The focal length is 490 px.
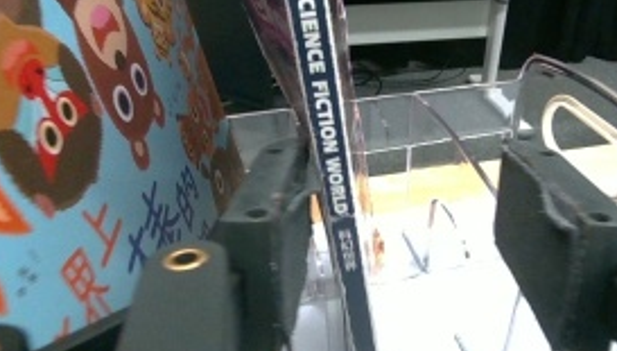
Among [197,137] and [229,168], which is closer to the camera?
[197,137]

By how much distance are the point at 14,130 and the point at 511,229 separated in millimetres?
101

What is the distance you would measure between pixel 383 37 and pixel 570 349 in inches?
72.83

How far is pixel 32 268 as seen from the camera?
0.103 metres

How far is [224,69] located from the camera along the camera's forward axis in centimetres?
172.5

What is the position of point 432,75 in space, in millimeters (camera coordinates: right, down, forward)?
(551, -440, 2111)

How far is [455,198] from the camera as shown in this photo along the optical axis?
1.353 feet

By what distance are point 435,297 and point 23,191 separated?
276 millimetres

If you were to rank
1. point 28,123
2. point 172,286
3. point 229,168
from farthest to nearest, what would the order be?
point 229,168
point 28,123
point 172,286

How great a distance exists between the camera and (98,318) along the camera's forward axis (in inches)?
4.75

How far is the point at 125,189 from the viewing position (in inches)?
5.76

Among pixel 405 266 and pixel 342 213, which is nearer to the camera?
pixel 342 213

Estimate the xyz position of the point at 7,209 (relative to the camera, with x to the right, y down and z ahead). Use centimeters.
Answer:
(-5.6, 0.6, 9.8)

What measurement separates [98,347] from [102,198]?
7.1 centimetres

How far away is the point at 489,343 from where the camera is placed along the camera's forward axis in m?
0.295

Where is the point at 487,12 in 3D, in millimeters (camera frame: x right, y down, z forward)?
(701, -639, 1835)

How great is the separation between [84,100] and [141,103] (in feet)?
0.115

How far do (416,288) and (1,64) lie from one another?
28.6 cm

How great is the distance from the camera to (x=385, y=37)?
1.824m

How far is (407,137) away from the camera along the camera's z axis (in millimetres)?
313

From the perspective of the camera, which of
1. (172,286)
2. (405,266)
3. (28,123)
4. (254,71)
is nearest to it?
(172,286)

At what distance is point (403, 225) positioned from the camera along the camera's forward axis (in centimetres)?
38.4
